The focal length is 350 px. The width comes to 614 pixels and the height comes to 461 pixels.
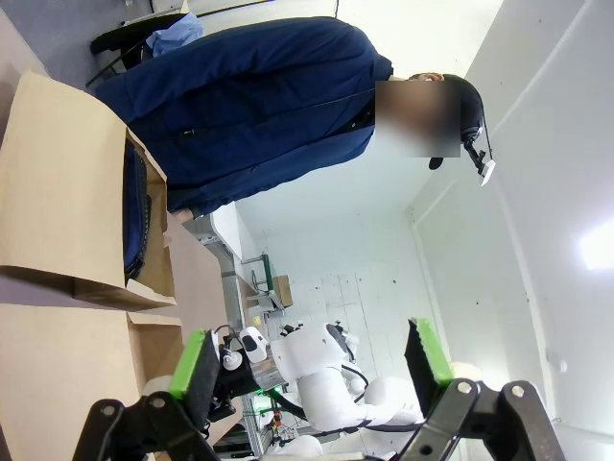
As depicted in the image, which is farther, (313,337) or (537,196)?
(537,196)

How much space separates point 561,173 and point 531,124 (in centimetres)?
42.1

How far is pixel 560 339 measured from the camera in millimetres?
1741

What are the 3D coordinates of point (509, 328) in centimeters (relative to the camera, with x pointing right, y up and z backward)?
(153.3, -70.3, -225.8)

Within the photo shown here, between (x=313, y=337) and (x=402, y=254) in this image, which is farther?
(x=402, y=254)

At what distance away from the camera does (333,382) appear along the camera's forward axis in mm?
640

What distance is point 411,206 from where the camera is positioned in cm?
380.1

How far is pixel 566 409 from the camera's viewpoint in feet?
5.265

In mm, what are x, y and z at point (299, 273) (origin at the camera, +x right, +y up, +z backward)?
(-70, -382, -3532)

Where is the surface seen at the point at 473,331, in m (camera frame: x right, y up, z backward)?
(1.465, -0.844, -2.747)

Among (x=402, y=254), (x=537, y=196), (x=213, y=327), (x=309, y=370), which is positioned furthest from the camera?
(x=402, y=254)

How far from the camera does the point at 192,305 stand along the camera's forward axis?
87.3 cm

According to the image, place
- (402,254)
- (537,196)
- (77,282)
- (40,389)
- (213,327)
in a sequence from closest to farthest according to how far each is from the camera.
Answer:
(40,389), (77,282), (213,327), (537,196), (402,254)

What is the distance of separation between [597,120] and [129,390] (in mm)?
2195

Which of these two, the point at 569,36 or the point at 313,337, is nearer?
the point at 313,337

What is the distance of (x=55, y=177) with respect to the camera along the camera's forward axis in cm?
30.5

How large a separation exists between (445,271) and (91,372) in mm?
3342

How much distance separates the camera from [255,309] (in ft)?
8.053

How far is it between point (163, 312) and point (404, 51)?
8.182 feet

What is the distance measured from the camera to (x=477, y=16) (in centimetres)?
198.7

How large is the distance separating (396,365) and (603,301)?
2047mm

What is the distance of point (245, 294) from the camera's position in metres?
2.378

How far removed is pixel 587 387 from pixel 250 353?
2093 millimetres
